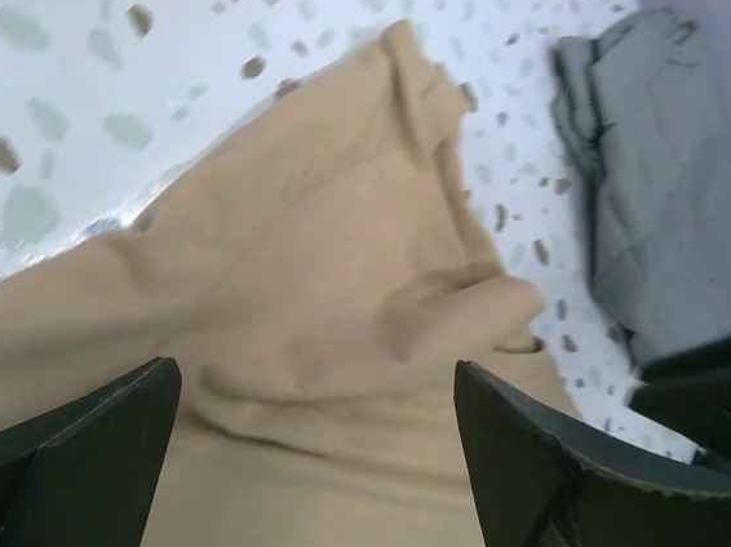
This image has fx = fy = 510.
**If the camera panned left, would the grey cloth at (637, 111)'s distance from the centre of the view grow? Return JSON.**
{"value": "yes"}

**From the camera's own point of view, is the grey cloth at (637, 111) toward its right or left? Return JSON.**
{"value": "right"}

